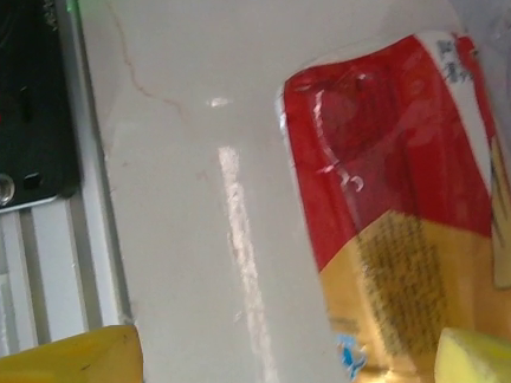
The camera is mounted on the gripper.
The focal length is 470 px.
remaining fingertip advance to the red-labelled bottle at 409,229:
27 mm.
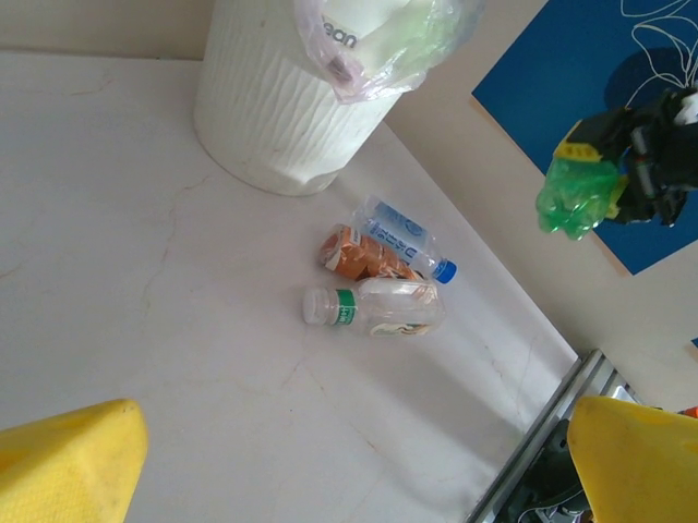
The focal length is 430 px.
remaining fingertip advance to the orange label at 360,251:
385 mm.
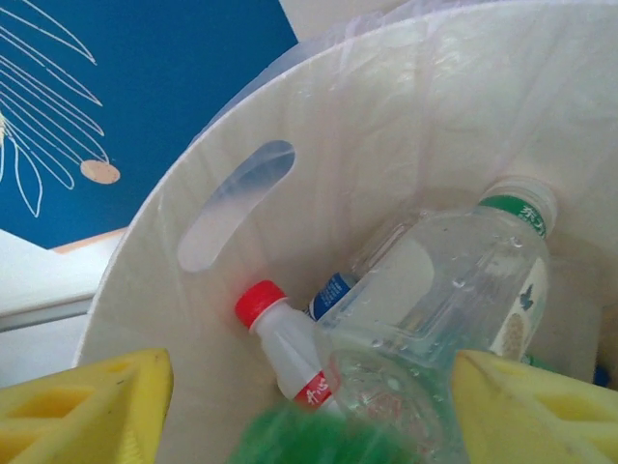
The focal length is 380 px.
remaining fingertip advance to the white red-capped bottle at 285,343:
90 mm.
